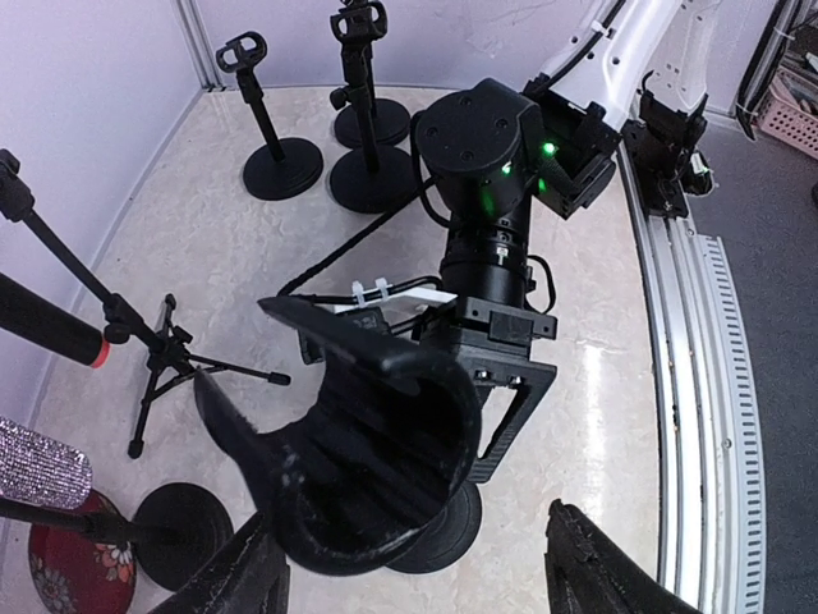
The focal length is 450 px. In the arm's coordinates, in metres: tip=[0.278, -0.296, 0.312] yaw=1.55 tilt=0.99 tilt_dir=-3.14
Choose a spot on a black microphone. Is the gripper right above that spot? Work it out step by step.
Black microphone: at (30, 316)
Going straight down, the gripper lands at: (415, 531)
Error right in the picture ~ -0.279 m
Error up in the picture ~ 0.120 m
Picture right, in the arm's axes = (cos(yaw), sin(yaw)) = (cos(1.55), sin(1.55)) = (0.021, 1.000)
Picture up, in the arm's axes = (-sin(yaw), cos(yaw)) = (-1.000, 0.021)
Move = error right * picture right + error up * picture up = -0.279 * (0.021, 1.000) + 0.120 * (-1.000, 0.021) = (-0.126, -0.276) m
Target = tip + move = (0.278, -0.296) + (-0.126, -0.276) = (0.152, -0.572) m
Length of the move = sqrt((-0.126)**2 + (-0.276)**2) = 0.303 m
Lined up (within 0.02 m)? 0.303 >= 0.02, so no
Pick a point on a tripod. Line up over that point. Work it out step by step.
Tripod: at (166, 344)
Going straight down, the gripper lands at: (415, 531)
Error right in the picture ~ -0.235 m
Error up in the picture ~ 0.162 m
Picture right, in the arm's axes = (cos(yaw), sin(yaw)) = (cos(1.55), sin(1.55)) = (0.021, 1.000)
Picture up, in the arm's axes = (-sin(yaw), cos(yaw)) = (-1.000, 0.021)
Move = error right * picture right + error up * picture up = -0.235 * (0.021, 1.000) + 0.162 * (-1.000, 0.021) = (-0.167, -0.232) m
Target = tip + move = (0.278, -0.296) + (-0.167, -0.232) = (0.111, -0.528) m
Length of the move = sqrt((-0.167)**2 + (-0.232)**2) = 0.286 m
Lined up already (within 0.02 m)? 0.286 >= 0.02, so no
